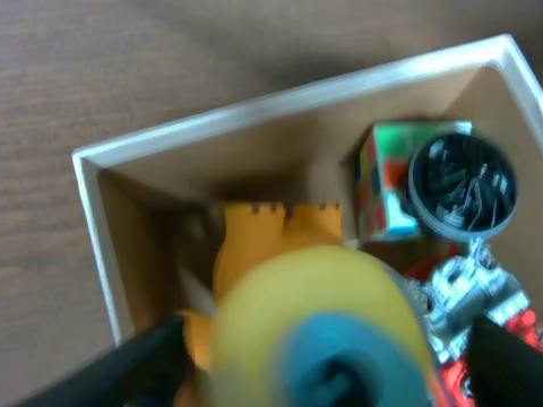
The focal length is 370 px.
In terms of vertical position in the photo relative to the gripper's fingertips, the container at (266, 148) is further up.
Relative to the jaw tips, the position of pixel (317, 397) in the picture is lower.
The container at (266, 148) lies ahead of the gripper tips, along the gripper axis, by 10.0 cm.
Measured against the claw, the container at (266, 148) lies left.
